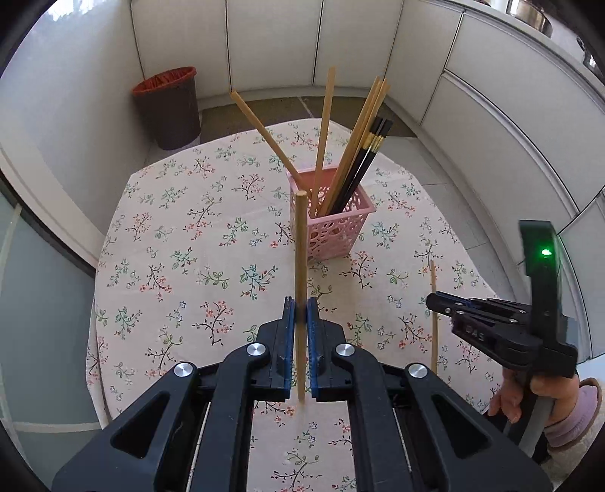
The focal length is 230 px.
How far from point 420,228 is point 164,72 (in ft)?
3.530

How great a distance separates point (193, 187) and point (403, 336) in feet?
1.299

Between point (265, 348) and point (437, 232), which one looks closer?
point (265, 348)

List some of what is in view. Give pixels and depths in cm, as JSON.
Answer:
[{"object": "pink basket", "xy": [333, 231], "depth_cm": 25.7}, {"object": "desk", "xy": [170, 235], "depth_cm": 31.5}]

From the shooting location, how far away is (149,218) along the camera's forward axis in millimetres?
327

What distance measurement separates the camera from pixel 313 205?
27.0 cm

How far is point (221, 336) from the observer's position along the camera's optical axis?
0.253 metres

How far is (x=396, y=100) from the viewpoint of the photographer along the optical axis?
3.146 ft

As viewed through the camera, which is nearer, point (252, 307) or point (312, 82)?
point (252, 307)

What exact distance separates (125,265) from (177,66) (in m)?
0.941

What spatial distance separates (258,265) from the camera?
30.3cm

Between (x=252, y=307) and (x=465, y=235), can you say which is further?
(x=465, y=235)

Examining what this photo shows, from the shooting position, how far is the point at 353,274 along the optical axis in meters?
0.306

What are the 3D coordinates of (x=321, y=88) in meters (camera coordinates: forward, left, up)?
(1.014, -0.100, 0.829)

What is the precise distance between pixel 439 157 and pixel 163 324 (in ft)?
3.655

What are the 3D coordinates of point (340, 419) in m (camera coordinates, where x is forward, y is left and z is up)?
(0.213, -0.045, -0.199)

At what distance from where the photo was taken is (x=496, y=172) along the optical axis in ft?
1.836

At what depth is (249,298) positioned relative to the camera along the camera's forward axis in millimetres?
281
